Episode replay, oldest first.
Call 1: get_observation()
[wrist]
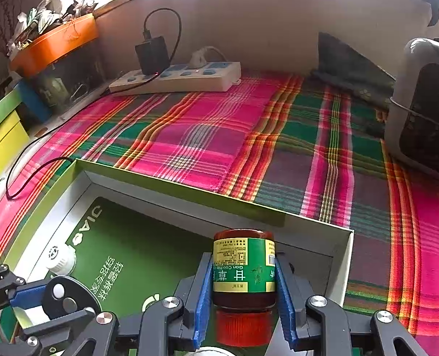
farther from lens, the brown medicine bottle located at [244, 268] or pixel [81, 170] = pixel [81, 170]
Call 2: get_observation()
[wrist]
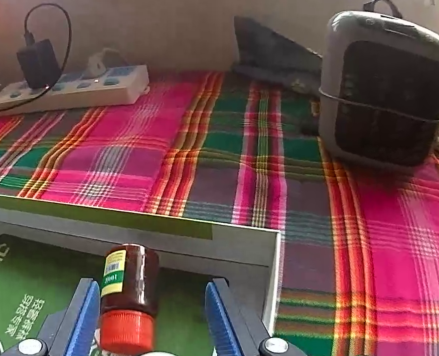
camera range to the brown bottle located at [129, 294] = 13.7 cm
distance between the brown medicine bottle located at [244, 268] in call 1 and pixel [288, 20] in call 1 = 36.1 cm
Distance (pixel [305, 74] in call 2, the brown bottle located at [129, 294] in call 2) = 32.7 cm
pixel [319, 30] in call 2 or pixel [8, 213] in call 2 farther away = pixel [319, 30] in call 2
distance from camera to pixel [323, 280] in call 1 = 11.1 cm
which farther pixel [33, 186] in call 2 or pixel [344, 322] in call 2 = pixel [33, 186] in call 2
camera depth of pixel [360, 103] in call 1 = 25.5 cm
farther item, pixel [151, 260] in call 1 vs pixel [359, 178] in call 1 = pixel [359, 178] in call 1
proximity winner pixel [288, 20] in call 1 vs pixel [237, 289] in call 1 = pixel [237, 289] in call 1
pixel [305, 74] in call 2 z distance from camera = 36.0 cm
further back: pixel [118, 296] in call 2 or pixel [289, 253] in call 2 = pixel [289, 253] in call 2
